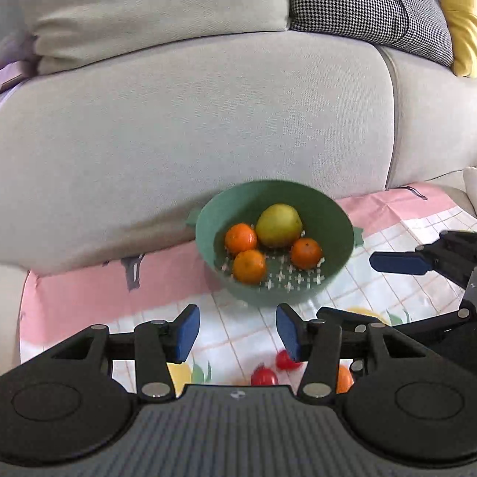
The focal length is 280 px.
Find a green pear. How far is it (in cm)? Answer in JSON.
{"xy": [279, 226], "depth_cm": 36.8}
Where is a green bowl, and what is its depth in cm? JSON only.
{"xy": [326, 224], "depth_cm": 36.6}
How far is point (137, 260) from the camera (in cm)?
40.3
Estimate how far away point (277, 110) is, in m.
0.372
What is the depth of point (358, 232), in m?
0.314
